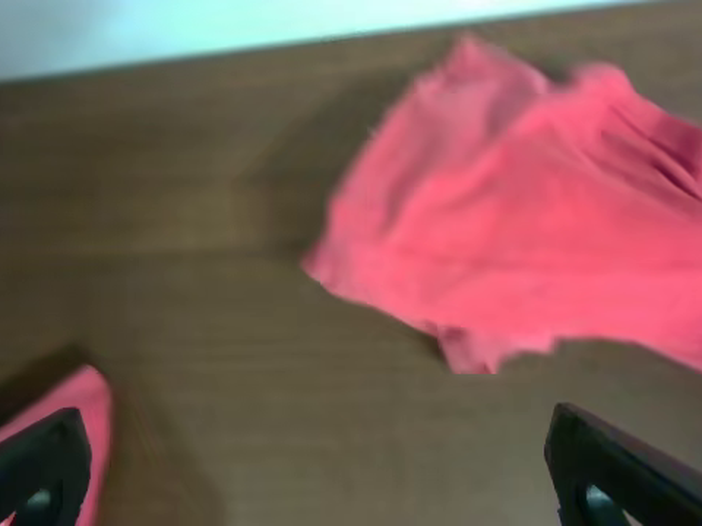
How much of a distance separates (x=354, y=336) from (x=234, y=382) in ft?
0.26

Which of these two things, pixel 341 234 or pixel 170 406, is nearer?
pixel 341 234

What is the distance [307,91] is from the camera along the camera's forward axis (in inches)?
13.40

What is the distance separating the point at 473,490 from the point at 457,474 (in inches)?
0.46

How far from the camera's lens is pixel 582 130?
0.30 m

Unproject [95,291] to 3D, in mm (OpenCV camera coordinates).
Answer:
(-174, 19, 312)

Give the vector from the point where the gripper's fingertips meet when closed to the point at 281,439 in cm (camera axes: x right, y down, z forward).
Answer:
(-3.5, 7.1, 18.6)

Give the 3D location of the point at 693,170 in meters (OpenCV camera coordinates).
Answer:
(0.205, -0.056, 0.295)

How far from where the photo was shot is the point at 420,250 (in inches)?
9.95

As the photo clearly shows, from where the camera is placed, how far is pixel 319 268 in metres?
0.26

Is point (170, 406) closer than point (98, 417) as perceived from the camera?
No

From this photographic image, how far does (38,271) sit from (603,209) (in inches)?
14.28

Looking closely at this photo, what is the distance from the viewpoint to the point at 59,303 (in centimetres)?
31.1

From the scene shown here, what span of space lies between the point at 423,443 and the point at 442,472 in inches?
0.73

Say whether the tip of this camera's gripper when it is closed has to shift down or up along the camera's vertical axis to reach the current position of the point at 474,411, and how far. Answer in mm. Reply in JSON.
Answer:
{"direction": "down", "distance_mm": 52}

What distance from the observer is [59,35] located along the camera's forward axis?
0.32m

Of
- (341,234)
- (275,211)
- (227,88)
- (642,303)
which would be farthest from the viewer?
(227,88)

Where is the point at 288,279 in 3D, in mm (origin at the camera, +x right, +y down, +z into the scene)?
(-41, 11, 306)

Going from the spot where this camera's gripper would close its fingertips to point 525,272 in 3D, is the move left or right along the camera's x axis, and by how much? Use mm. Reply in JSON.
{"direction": "right", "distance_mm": 99}

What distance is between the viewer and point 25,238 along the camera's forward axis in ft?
1.07

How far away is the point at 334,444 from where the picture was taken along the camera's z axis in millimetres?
279

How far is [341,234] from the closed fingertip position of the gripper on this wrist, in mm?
160

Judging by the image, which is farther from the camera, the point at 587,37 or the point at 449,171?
the point at 587,37

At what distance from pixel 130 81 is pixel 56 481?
0.34 meters

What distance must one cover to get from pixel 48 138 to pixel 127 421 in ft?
0.73

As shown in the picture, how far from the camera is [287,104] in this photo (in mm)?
339

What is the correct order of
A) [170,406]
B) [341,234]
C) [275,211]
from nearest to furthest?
[341,234]
[170,406]
[275,211]
